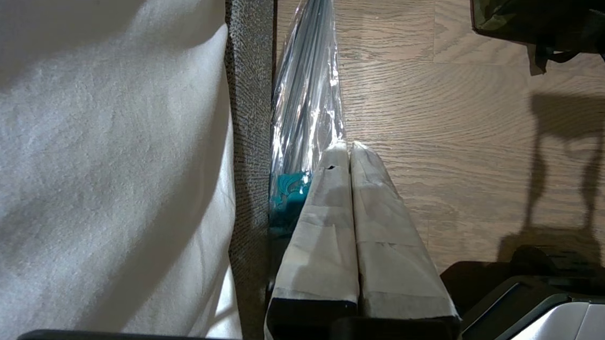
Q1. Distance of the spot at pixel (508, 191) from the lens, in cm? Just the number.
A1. 56.3

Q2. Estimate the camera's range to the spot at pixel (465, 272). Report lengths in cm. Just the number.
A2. 57.0

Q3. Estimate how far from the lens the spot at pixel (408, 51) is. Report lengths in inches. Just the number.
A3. 22.4

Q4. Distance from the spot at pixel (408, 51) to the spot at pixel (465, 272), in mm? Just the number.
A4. 386

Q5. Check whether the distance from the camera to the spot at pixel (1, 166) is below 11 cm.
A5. yes

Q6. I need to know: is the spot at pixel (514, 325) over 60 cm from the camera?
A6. no

